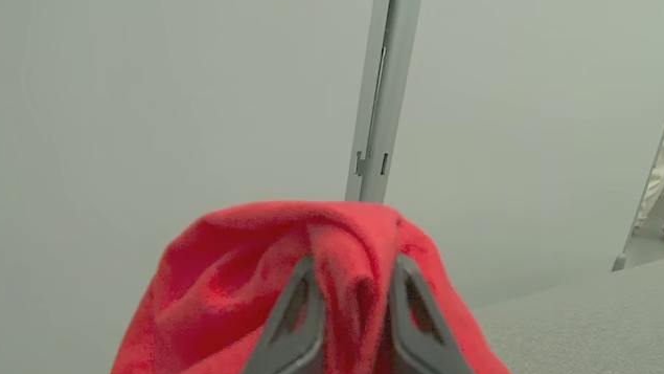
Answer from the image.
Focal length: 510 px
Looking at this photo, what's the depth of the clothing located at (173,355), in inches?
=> approx. 4.4 in
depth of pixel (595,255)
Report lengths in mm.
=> approx. 1308 mm
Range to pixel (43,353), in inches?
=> approx. 22.5 in
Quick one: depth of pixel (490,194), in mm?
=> approx. 982 mm
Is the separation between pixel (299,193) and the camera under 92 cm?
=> yes
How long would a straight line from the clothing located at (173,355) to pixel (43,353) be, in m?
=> approx. 0.568 m
